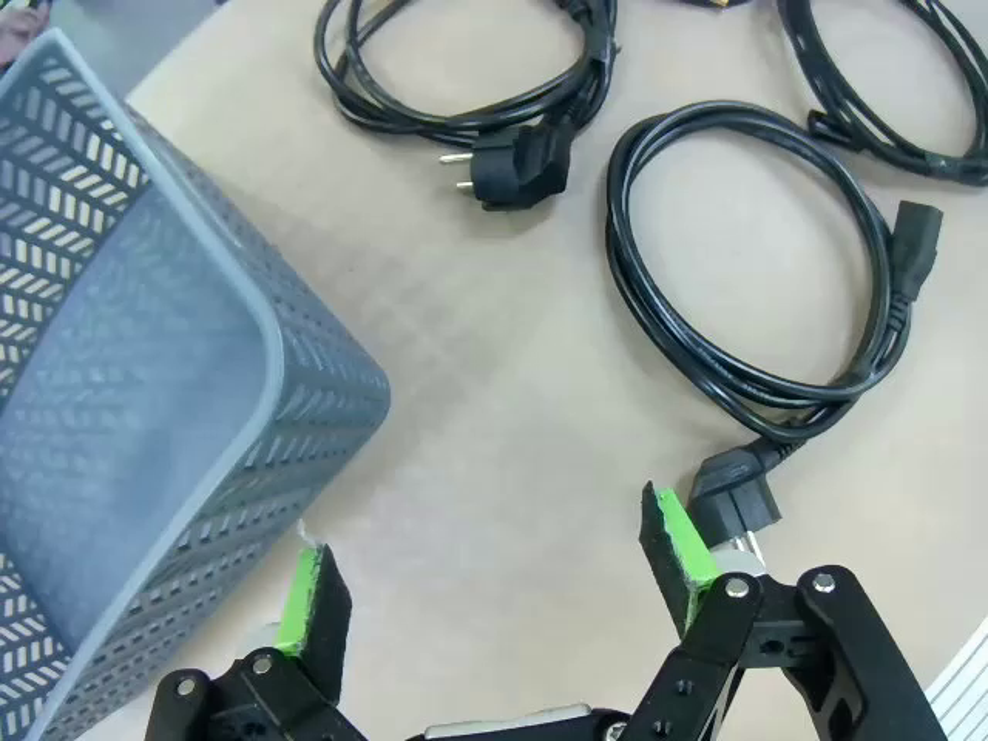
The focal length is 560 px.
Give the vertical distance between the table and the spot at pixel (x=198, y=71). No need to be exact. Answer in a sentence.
Its height is 0 mm.
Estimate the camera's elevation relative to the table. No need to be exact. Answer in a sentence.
It's 241 mm up.
